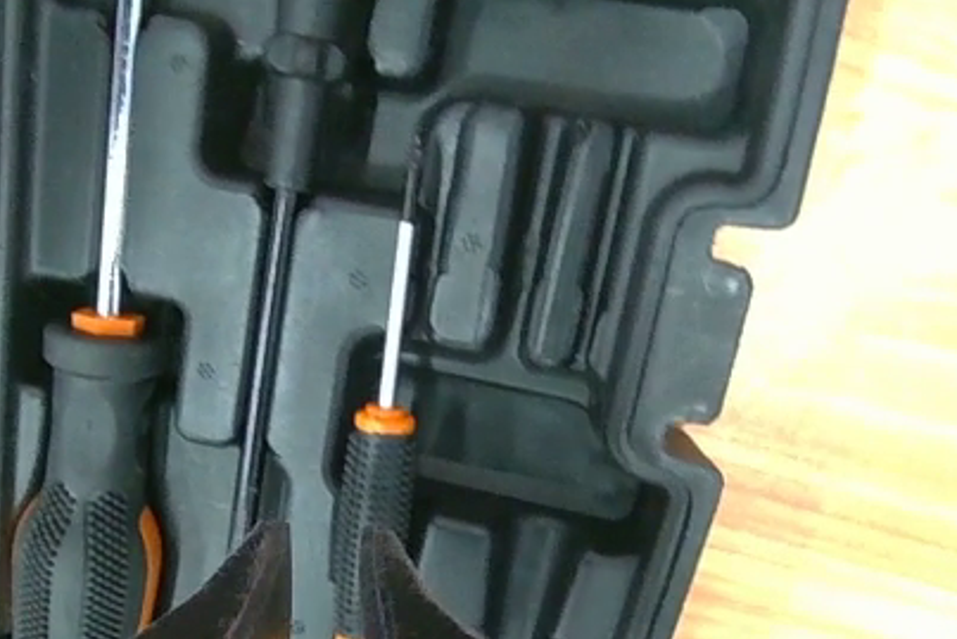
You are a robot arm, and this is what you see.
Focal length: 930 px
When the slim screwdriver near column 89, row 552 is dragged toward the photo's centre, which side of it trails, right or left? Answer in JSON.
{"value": "left"}
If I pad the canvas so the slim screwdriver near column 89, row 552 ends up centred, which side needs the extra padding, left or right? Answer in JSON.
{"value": "left"}
